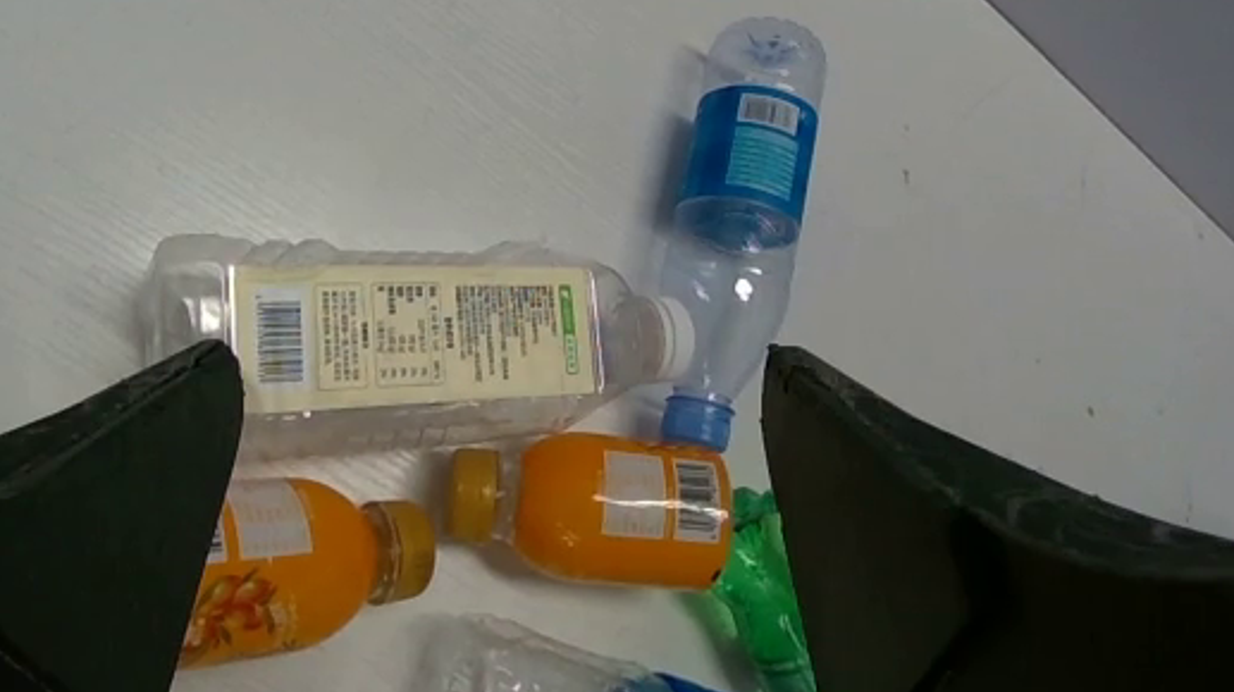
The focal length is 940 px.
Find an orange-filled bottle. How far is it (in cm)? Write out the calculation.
Location: (301, 559)
Edges: (306, 480), (306, 645)
Apparent size = 645 - 480 = 165 px
True size ≈ 5.7 cm
Depth = focal length × true size / apparent size = 940 × 5.7 / 165 = 32.5 cm
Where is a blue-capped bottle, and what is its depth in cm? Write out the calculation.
Location: (726, 273)
Edges: (673, 221), (795, 244)
Apparent size = √((795 - 673)² + (244 - 221)²) = 124 px
True size ≈ 6.1 cm
Depth = focal length × true size / apparent size = 940 × 6.1 / 124 = 46.2 cm
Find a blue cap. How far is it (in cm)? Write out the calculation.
Location: (695, 418)
Edges: (665, 416), (729, 427)
Apparent size = √((729 - 665)² + (427 - 416)²) = 65 px
True size ≈ 3.0 cm
Depth = focal length × true size / apparent size = 940 × 3.0 / 65 = 43.4 cm
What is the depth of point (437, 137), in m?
0.452
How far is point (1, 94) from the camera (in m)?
0.374
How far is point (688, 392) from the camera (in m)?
0.438
